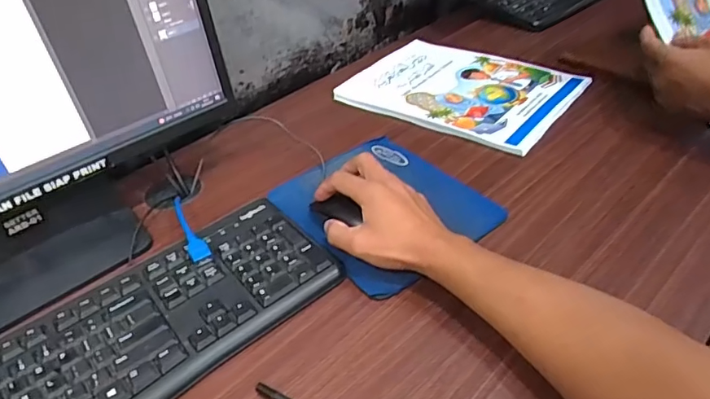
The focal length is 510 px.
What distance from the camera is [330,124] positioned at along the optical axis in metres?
0.73

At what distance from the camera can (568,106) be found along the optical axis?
2.181ft

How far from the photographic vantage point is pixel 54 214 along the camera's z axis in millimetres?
569

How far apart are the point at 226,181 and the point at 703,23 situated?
0.64m

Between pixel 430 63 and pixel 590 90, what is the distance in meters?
0.24

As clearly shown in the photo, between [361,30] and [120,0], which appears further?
[361,30]

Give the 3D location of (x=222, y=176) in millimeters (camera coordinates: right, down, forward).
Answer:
(-163, -29, 625)

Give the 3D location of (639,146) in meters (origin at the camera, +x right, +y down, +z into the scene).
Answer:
(0.336, -0.063, 0.599)

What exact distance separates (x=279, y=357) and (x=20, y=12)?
365 mm

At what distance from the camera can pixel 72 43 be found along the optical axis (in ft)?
1.53

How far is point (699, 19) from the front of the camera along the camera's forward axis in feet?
2.13

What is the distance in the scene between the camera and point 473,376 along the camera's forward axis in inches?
15.24

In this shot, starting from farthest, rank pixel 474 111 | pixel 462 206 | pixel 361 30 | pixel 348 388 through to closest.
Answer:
pixel 361 30 > pixel 474 111 > pixel 462 206 > pixel 348 388

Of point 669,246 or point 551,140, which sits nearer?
point 669,246

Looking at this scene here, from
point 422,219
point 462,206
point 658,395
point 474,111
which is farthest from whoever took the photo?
point 474,111

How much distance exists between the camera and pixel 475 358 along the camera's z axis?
0.40 m

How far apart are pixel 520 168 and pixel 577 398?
30.3 centimetres

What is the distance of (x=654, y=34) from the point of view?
60.5 cm

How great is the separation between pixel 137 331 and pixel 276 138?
0.30 m

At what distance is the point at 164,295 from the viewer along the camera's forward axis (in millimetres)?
455

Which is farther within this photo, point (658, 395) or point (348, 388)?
point (348, 388)

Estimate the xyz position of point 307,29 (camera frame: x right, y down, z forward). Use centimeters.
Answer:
(-7.5, -26.7, 80.1)

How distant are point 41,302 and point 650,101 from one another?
0.69 meters
